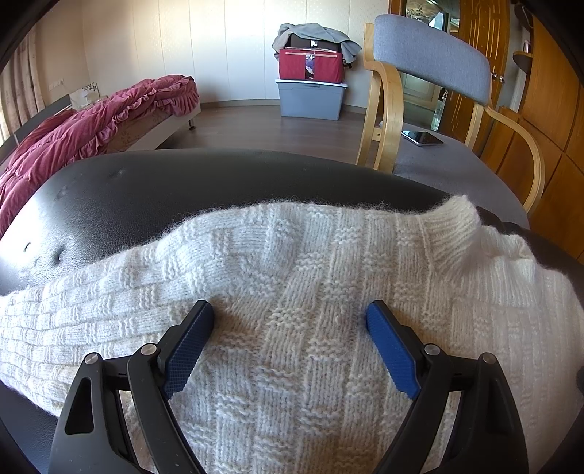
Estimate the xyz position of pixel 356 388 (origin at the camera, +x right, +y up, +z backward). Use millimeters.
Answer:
(32, -67, -85)

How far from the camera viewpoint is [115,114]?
0.706m

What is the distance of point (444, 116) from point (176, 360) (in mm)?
2815

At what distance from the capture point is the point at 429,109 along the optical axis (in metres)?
2.163

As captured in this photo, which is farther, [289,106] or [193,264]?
[289,106]

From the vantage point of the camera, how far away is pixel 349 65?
138.5cm

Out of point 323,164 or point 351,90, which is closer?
point 323,164

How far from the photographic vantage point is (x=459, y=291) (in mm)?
109

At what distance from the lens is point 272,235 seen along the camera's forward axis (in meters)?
0.128

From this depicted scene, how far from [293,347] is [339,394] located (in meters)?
0.032

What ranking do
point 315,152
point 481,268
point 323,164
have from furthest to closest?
point 315,152, point 323,164, point 481,268

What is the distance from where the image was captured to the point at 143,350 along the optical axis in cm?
6.5

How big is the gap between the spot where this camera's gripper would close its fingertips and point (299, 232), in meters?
0.042

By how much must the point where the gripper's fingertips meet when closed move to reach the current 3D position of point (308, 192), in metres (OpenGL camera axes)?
(0.017, 0.078, -0.055)

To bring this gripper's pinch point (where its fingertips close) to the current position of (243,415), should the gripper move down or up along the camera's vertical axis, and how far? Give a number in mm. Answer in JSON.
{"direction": "down", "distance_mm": 43}

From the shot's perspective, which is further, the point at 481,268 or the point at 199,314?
the point at 481,268

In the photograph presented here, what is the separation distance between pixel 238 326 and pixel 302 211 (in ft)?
0.258

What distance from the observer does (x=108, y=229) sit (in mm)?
162

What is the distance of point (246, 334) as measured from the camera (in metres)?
0.101

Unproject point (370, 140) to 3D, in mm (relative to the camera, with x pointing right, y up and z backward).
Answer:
(282, 355, -683)

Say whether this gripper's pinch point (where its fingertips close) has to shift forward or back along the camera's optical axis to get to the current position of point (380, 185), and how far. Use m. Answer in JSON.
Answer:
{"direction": "forward", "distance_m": 0.064}

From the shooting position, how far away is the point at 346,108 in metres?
1.850

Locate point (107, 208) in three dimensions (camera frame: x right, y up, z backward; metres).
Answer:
(-0.195, 0.038, -0.182)

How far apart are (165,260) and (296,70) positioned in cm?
183.5

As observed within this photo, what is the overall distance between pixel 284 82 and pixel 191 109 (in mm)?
752

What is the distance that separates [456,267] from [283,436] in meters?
0.138

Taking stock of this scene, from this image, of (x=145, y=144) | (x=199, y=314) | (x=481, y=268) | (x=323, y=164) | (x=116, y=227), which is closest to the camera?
(x=199, y=314)
